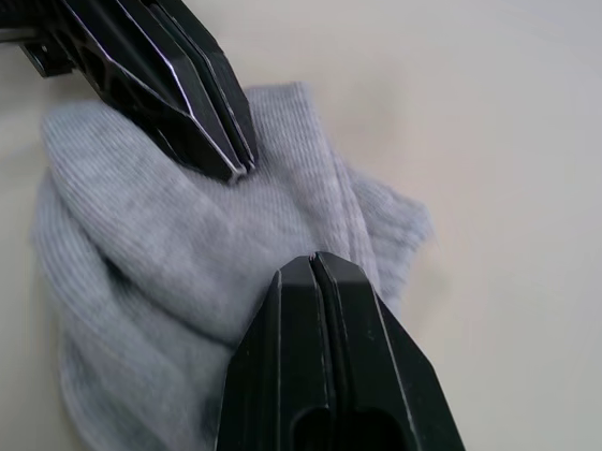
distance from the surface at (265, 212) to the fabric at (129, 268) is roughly 3.9cm
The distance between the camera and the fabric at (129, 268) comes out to 8.1cm.
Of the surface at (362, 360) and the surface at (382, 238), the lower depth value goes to the surface at (362, 360).
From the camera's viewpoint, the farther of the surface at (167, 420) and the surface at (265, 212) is the surface at (265, 212).
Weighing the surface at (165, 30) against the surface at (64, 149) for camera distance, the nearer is the surface at (64, 149).
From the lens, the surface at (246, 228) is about 10.2cm away.
